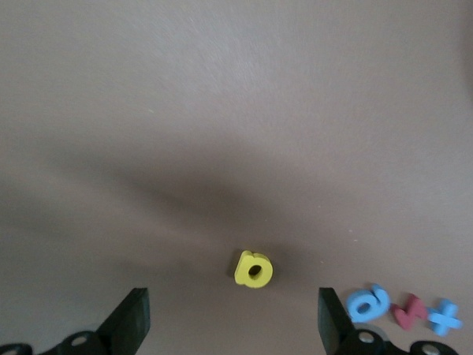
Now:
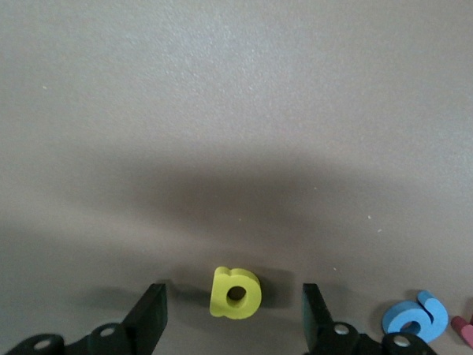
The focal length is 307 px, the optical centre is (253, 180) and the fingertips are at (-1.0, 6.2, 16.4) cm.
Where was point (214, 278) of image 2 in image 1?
[241, 257]
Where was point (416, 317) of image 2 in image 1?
[368, 300]
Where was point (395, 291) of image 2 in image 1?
[357, 282]
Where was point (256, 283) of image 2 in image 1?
[270, 264]
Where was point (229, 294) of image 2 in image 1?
[250, 270]
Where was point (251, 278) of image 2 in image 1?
[267, 261]
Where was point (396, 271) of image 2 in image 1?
[360, 268]
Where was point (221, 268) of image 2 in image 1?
[247, 251]
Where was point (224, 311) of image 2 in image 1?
[244, 281]
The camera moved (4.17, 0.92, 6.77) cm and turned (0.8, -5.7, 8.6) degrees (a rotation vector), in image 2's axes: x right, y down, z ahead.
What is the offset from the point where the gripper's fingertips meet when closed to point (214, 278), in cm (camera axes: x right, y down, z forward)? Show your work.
Match in image 1: (241, 257)
Lens distortion: small
With the camera's turn undone = (241, 257) rotated by (-0.8, 5.7, -8.6) degrees = (284, 260)
Shift in x = 284 - 214 = 70 px
Pixels from centre = 284 - 253 = 31 px
Depth = (focal length * move right - pixels from centre * move ahead) / shift = (307 * 4.17 - 31 * 6.77) / 70 = (1280.19 - 209.87) / 70 = 1070.32 / 70 = 15.3 cm
Right of the camera = (x - centre x) * depth / focal length = (214 - 253) * 15.3 / 307 = -1.9 cm
Down from the camera = (y - centre y) * depth / focal length = (278 - 180) * 15.3 / 307 = 4.9 cm
From the fingertips = (right, down, depth) - fingertips = (-1.9, 4.9, 15.3) - (-1.0, 6.2, 16.4) = (-0.9, -1.3, -1.1) cm
Between the fingers? maybe
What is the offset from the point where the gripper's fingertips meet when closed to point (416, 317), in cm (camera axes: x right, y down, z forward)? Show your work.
Match in image 1: (368, 300)
Lens distortion: small
With the camera's turn undone = (368, 300) rotated by (-0.8, 5.7, -8.6) degrees = (423, 289)
Shift in y = 289 - 317 = -28 px
Pixels from centre = 289 - 180 = 109 px
Depth = (focal length * move down - pixels from centre * move ahead) / shift = (307 * 0.92 - 109 * 6.77) / (-28) = (282.44 - 737.93) / (-28) = -455.49 / (-28) = 16.3 cm
Right of the camera ~ 8.8 cm
Down from the camera ~ 7.4 cm
From the fingertips = (right, down, depth) - fingertips = (8.8, 7.4, 16.3) - (-1.0, 6.2, 16.4) = (9.8, 1.2, -0.1) cm
Between the fingers? no
